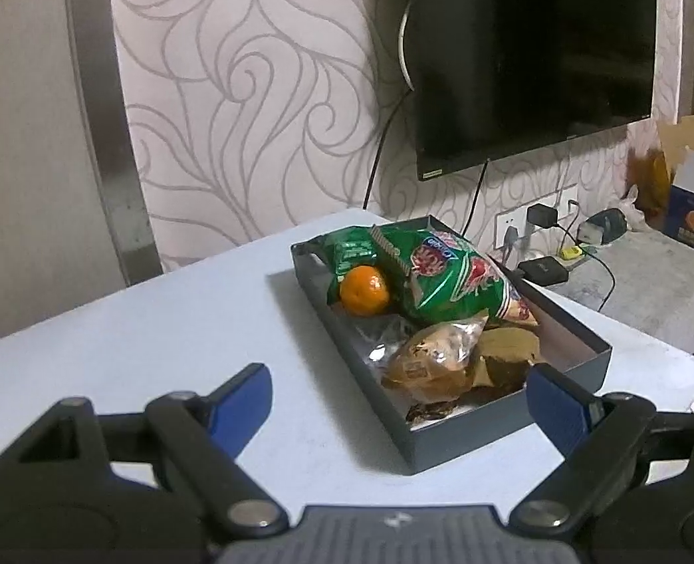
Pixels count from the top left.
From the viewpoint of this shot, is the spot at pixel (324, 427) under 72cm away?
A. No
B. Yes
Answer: B
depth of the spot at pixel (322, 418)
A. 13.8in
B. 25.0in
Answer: A
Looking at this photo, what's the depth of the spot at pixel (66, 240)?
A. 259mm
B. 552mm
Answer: B
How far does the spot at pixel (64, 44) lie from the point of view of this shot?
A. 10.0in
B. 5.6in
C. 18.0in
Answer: C
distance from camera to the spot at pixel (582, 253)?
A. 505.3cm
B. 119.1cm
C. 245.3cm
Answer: B
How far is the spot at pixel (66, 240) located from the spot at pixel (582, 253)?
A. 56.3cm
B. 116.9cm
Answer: B
